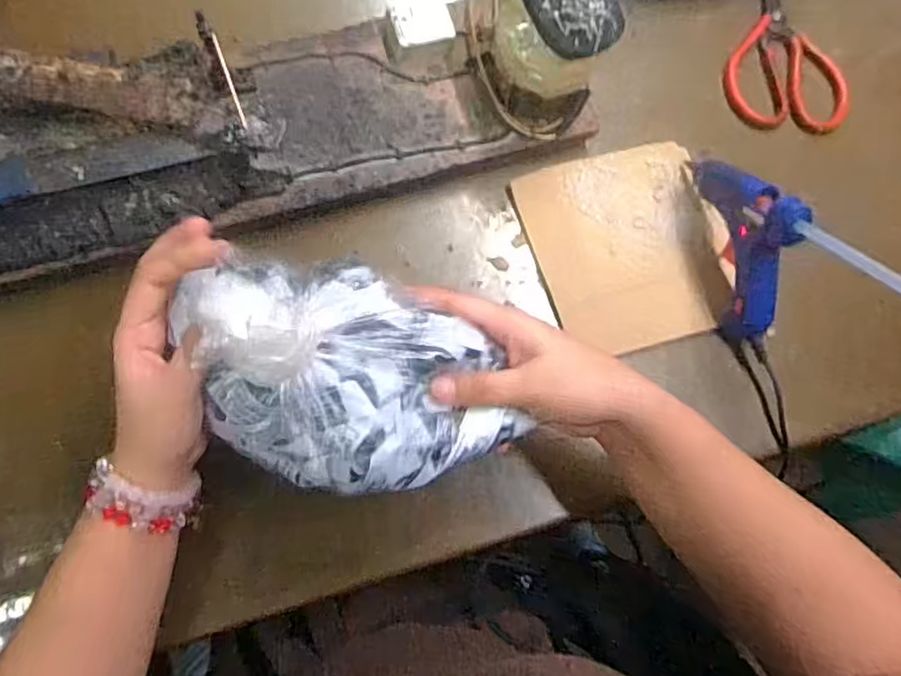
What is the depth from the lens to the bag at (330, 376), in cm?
32.2
